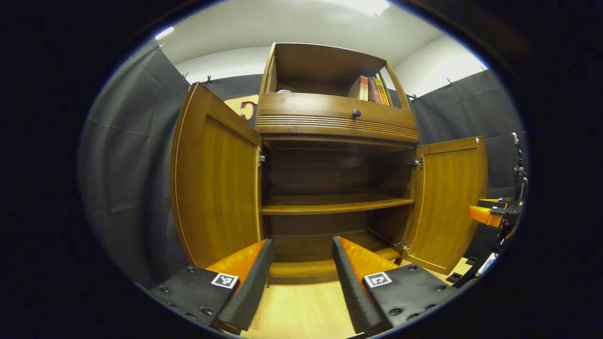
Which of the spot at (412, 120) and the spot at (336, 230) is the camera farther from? the spot at (336, 230)
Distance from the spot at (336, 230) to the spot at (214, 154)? 0.792 m
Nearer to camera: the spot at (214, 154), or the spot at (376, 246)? the spot at (214, 154)
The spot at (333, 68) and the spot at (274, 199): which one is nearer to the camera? the spot at (274, 199)
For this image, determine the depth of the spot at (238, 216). 0.265 m
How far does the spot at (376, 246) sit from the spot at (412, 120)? 0.657 m
